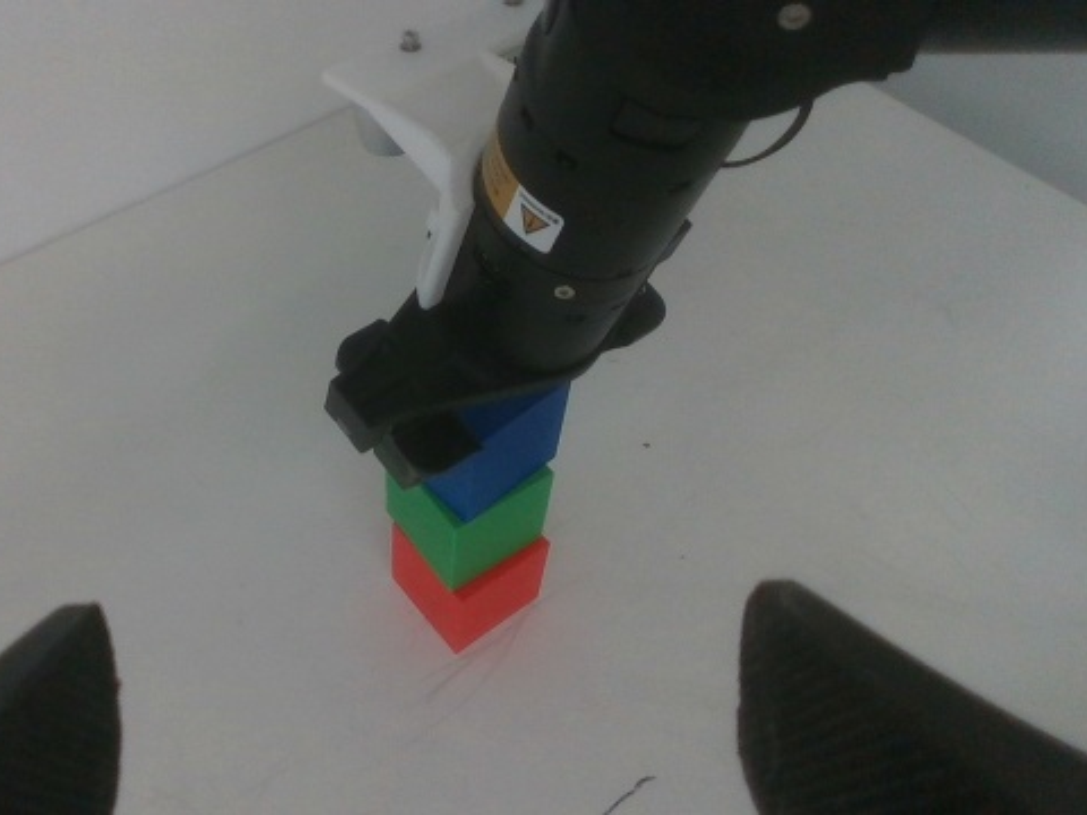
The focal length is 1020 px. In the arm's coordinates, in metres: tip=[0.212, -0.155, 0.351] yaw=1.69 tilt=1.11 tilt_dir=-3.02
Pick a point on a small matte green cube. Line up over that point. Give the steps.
Small matte green cube: pixel (460, 546)
Spot straight below the gripper: below the image
Offset right in the image ≈ 0.015 m
Offset up in the image ≈ 0.173 m
Image right, in the arm's axes = (cos(yaw), sin(yaw)) = (cos(1.69), sin(1.69)) = (-0.119, 0.993)
Image up, in the arm's axes = (-sin(yaw), cos(yaw)) = (-0.993, -0.119)
Move = offset right × image right + offset up × image up = 0.015 × (-0.119, 0.993) + 0.173 × (-0.993, -0.119) = (-0.174, -0.006) m
Target = tip + move = (0.212, -0.155) + (-0.174, -0.006) = (0.038, -0.161) m
Distance to move = √((-0.174)² + (-0.006)²) = 0.174 m
Already lined up (within 0.02 m)? 0.174 ≥ 0.02, so no
